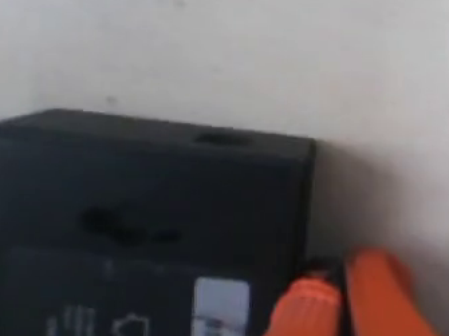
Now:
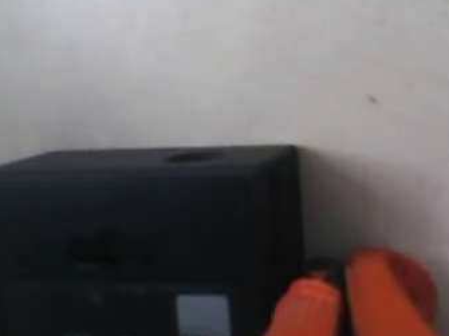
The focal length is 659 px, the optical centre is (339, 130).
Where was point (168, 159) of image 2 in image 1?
moved
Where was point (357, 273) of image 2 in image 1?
on the gripper
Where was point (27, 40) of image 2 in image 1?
out of view
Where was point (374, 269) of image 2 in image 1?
on the gripper
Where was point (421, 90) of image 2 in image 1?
[158, 87]
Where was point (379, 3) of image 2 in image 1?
[108, 10]
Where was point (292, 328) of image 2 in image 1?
on the gripper
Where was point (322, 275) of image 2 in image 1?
on the gripper
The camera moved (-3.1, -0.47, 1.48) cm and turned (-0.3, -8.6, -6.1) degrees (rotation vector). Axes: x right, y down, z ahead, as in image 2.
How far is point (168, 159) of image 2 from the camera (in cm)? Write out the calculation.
Same point in image 1: it moved, so can't triangulate
Estimated depth ≈ 12.0 cm
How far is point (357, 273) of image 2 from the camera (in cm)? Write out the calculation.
Same point in image 1: it moves with the camera, so can't triangulate
Estimated depth ≈ 10.7 cm
